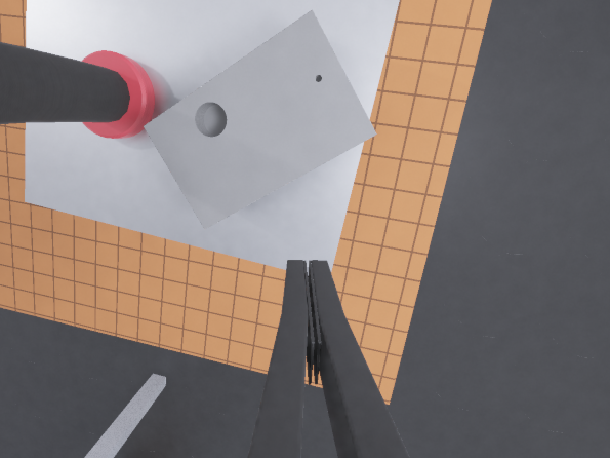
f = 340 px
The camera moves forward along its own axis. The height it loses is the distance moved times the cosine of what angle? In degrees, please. approximately 17°
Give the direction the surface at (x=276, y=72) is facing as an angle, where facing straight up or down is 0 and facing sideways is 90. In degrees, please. approximately 0°
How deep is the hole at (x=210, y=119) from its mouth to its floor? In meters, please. approximately 0.019 meters
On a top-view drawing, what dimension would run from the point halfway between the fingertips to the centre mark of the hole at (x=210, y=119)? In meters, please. approximately 0.121 meters
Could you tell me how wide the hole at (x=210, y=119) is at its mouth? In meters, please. approximately 0.029 meters
